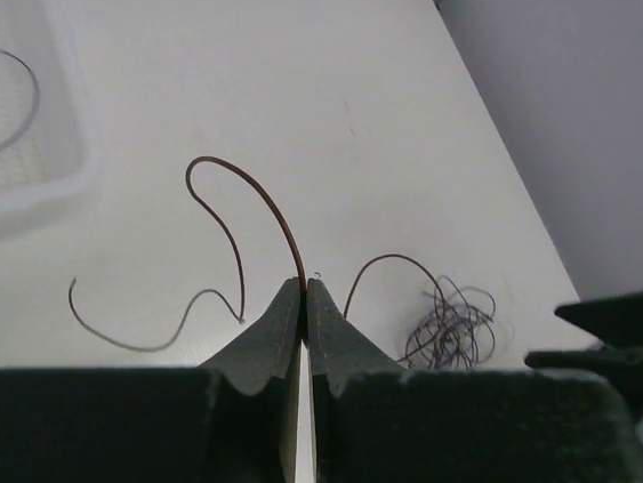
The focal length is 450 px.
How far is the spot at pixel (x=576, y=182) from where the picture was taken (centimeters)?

76.8cm.

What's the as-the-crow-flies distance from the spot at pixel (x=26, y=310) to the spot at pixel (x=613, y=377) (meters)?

0.486m.

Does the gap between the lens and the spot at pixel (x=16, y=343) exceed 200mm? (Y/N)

Y.

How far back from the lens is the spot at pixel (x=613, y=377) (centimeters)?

31.4cm.

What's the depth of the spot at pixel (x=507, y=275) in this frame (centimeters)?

65.4cm.

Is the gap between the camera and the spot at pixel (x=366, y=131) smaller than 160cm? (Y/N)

Y.

